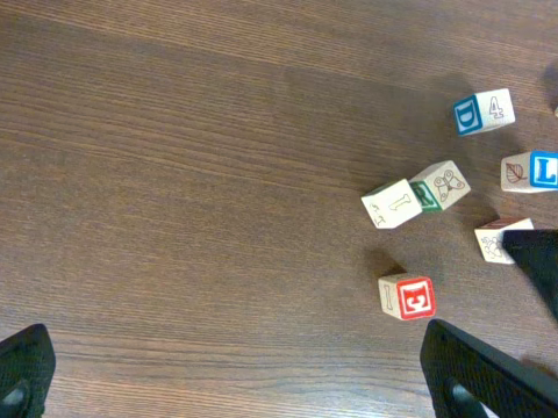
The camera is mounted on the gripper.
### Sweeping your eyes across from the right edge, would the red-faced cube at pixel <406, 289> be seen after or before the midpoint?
Before

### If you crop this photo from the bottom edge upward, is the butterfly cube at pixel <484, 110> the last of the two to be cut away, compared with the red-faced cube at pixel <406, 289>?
Yes

